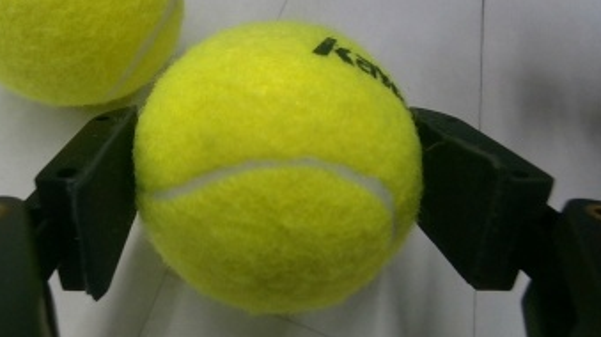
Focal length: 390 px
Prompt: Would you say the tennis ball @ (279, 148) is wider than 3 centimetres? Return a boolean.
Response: True

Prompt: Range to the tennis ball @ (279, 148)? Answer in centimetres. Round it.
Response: 6 centimetres

